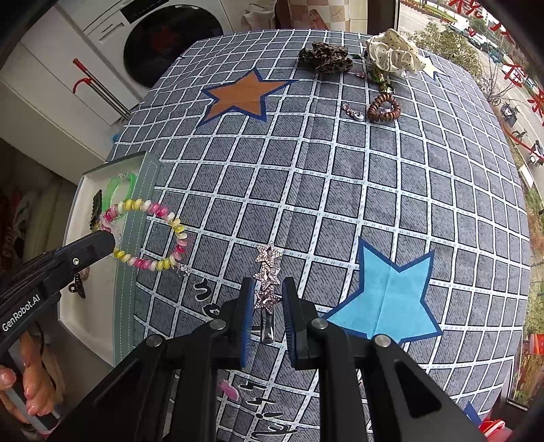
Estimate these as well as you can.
### Taking 60 cm as the threshold, is the surface at (285, 67) beyond it from the camera? True or false?
False.

### How much distance separates the camera from the surface at (230, 296) in cm? Reply in plain English.
Depth: 19.5 cm.

### distance from camera to the surface at (380, 97) in cm? Reply in plain English.
19.9 cm from the camera.

### depth of the surface at (109, 168)
(in cm) Reply in plain English.
The camera is 27.1 cm from the surface at (109, 168).

